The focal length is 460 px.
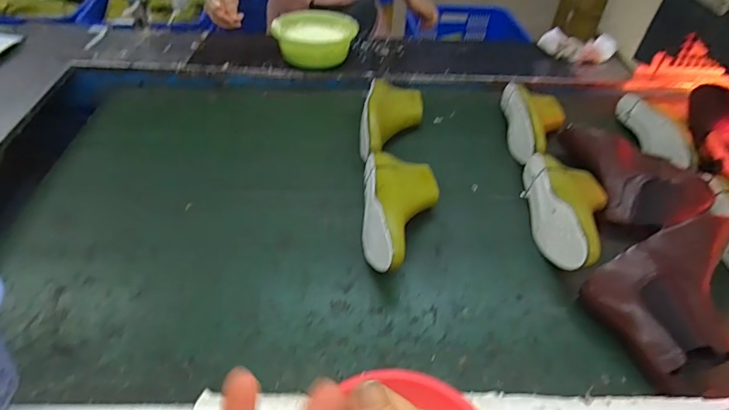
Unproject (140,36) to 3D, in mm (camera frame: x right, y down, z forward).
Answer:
(-568, -426, 1163)

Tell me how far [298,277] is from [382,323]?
0.14 meters

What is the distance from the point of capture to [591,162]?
826mm

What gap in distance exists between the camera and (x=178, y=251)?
0.69 meters

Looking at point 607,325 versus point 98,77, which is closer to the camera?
point 607,325

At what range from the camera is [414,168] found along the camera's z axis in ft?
2.56

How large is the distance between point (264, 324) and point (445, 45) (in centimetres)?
89.2

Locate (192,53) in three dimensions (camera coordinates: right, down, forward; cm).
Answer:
(-40.6, -35.6, 108.3)

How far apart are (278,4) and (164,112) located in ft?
1.62

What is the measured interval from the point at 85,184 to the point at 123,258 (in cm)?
21.5

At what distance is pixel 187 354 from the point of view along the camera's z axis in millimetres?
568

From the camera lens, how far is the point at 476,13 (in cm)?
187.5

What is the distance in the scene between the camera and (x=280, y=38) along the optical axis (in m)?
1.06

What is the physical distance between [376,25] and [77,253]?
1033 millimetres

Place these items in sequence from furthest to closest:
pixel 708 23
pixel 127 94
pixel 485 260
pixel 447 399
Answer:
pixel 127 94, pixel 708 23, pixel 485 260, pixel 447 399

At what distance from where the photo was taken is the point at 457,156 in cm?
89.3

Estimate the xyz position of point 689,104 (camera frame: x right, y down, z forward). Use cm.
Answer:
(69.8, -21.6, 98.4)

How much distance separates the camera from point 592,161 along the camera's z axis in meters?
0.82

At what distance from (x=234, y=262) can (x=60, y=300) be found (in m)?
0.23

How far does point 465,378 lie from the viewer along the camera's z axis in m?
0.56

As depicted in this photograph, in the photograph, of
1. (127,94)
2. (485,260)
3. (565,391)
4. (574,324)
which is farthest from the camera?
(127,94)

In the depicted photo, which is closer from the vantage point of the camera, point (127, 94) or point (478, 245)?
point (478, 245)

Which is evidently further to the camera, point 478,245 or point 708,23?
point 708,23
